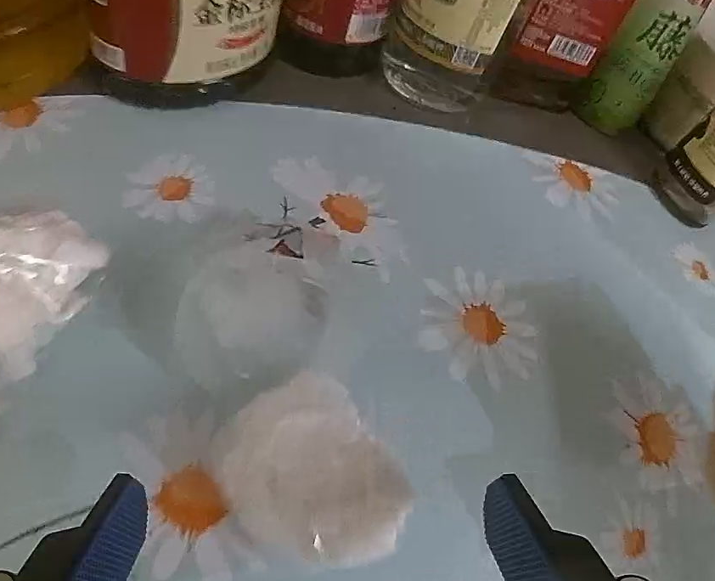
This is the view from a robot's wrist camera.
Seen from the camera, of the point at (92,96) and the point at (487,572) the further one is the point at (92,96).
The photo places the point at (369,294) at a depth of 209 mm.
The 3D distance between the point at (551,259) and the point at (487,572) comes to 150 mm.
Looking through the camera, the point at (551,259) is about 247 mm away.
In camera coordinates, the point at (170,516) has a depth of 148 mm.
